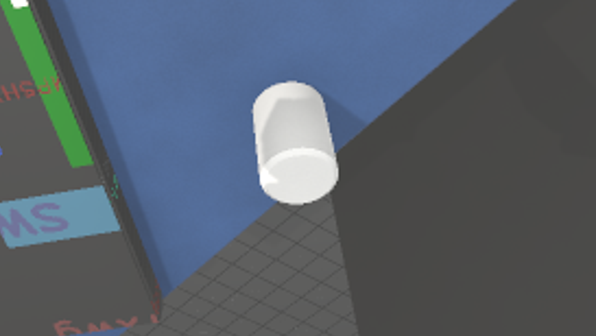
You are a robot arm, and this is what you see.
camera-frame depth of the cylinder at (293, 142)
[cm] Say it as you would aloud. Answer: twenty centimetres
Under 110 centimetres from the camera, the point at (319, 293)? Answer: no
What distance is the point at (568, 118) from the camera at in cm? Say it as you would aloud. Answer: sixty-seven centimetres
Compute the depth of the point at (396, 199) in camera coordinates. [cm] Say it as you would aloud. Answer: seventy-eight centimetres
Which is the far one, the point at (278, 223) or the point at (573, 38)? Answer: the point at (278, 223)
